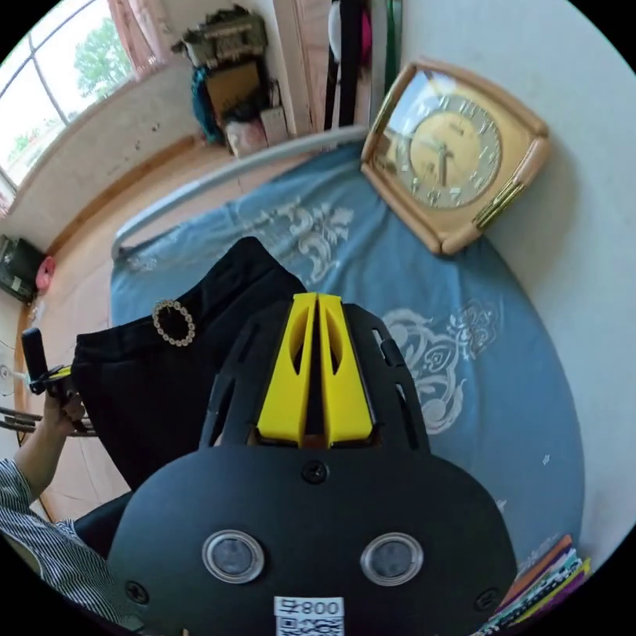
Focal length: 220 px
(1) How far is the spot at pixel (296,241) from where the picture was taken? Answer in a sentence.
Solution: Relative to the camera, the spot at pixel (296,241) sits at a depth of 551 millimetres.
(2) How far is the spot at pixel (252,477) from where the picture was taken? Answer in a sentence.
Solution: Relative to the camera, the spot at pixel (252,477) sits at a depth of 46 millimetres.
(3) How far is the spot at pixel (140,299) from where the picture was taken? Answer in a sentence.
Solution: Relative to the camera, the spot at pixel (140,299) sits at a depth of 531 millimetres.
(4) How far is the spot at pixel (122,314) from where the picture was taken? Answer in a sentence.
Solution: Relative to the camera, the spot at pixel (122,314) sits at a depth of 521 millimetres.
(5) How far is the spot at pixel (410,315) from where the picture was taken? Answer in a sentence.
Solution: Relative to the camera, the spot at pixel (410,315) sits at a depth of 467 millimetres.
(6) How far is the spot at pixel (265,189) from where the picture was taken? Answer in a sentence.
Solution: Relative to the camera, the spot at pixel (265,189) sits at a depth of 612 millimetres.
